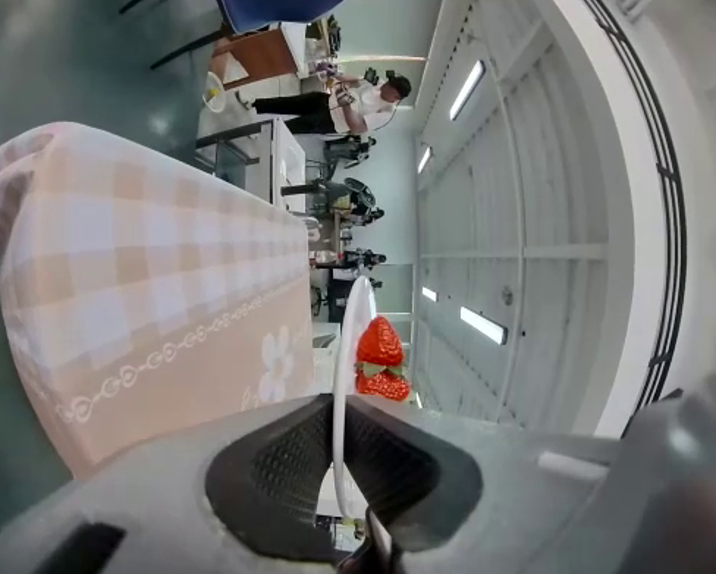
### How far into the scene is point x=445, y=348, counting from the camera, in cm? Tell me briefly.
The camera is separated from point x=445, y=348 by 452.2 cm.

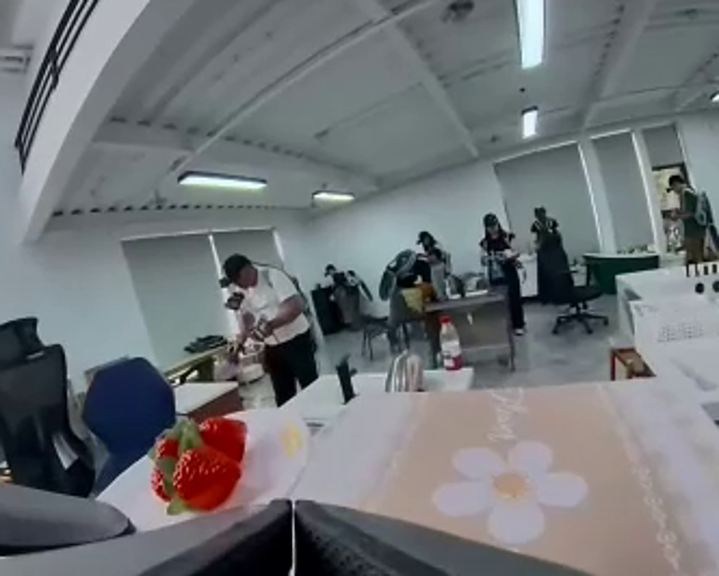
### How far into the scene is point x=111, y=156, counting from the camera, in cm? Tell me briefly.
The camera is separated from point x=111, y=156 by 244.7 cm.

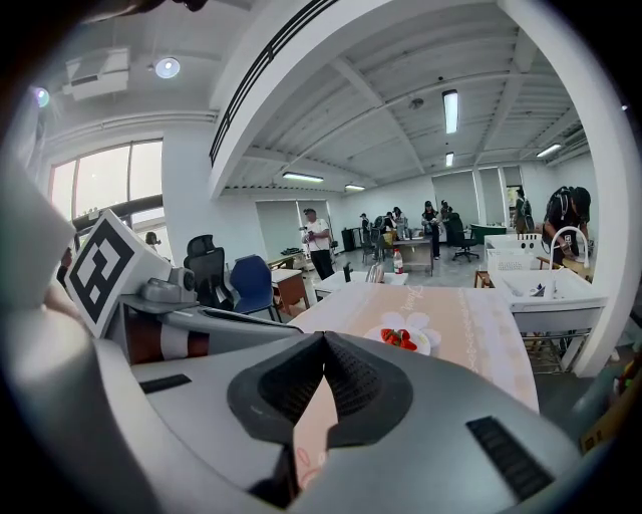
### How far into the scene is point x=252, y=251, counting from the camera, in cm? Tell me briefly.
The camera is separated from point x=252, y=251 by 401.4 cm.

